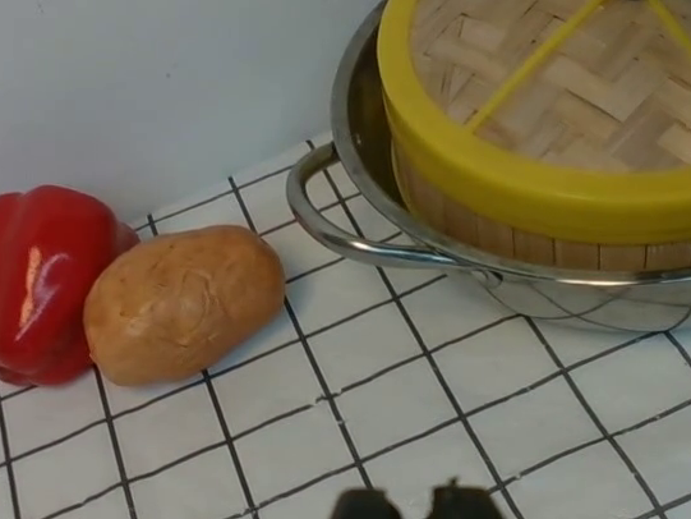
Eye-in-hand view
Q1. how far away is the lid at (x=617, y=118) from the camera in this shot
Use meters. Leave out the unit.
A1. 0.447

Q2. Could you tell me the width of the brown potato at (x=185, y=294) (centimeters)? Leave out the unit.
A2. 6.1

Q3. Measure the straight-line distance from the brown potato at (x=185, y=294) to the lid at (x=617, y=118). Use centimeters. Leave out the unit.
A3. 19.2

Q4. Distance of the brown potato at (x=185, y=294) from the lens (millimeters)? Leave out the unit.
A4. 487

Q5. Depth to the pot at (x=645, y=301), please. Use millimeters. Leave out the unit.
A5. 444

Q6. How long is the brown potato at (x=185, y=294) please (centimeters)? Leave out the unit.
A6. 9.0

